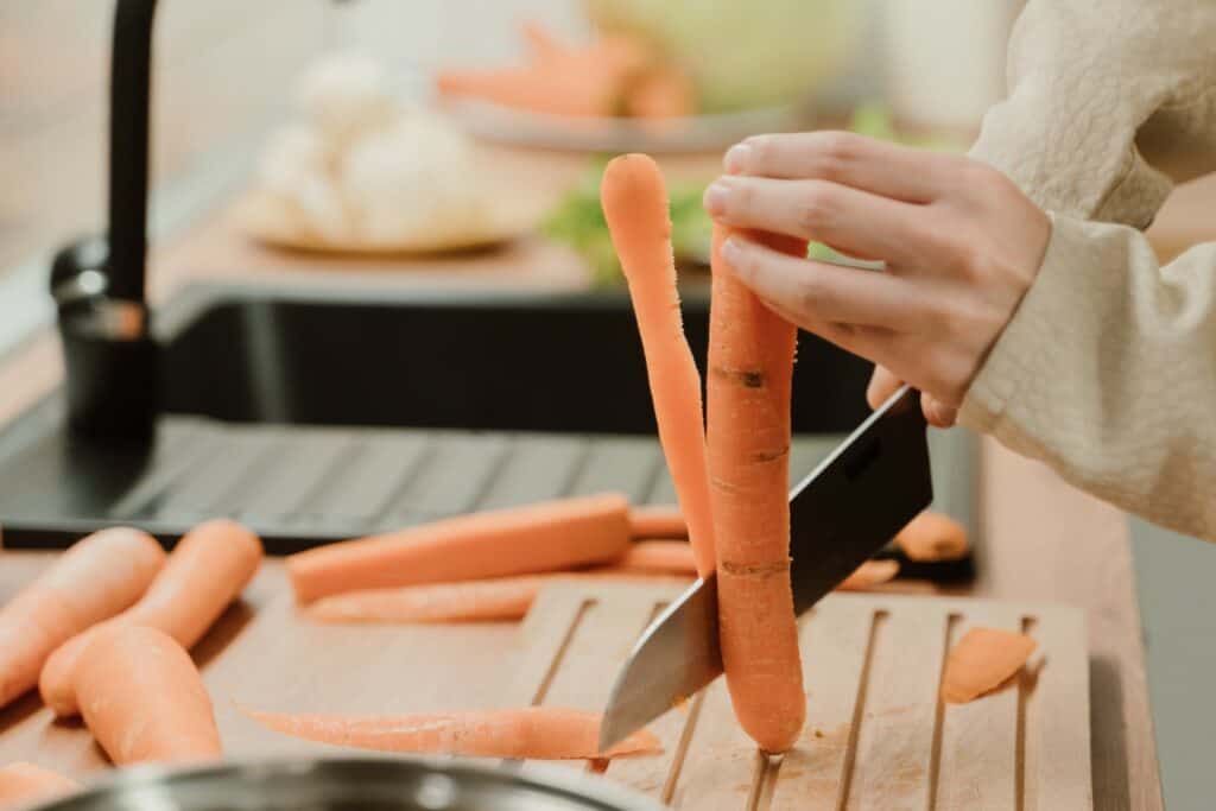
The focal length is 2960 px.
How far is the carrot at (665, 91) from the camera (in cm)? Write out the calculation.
Edges: (625, 101), (696, 101)
Actual size ≈ 5.5 cm
Size in pixels = 696 - 625 = 71 px
Depth = focal length × actual size / size in pixels = 2960 × 5.5 / 71 = 229.3 cm
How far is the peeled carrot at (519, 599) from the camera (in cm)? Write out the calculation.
Edges: (304, 614), (689, 578)
Actual size ≈ 15.2 cm
Size in pixels = √((689 - 304)² + (614 - 578)²) = 387 px
Depth = focal length × actual size / size in pixels = 2960 × 15.2 / 387 = 116.3 cm
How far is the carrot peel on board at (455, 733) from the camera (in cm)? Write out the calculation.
Edges: (281, 733), (651, 733)
Actual size ≈ 13.0 cm
Size in pixels = 651 - 281 = 370 px
Depth = focal length × actual size / size in pixels = 2960 × 13.0 / 370 = 104.0 cm
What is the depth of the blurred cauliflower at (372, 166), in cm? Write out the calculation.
Edges: (249, 200), (492, 200)
Actual size ≈ 14.3 cm
Size in pixels = 492 - 249 = 243 px
Depth = focal length × actual size / size in pixels = 2960 × 14.3 / 243 = 174.2 cm
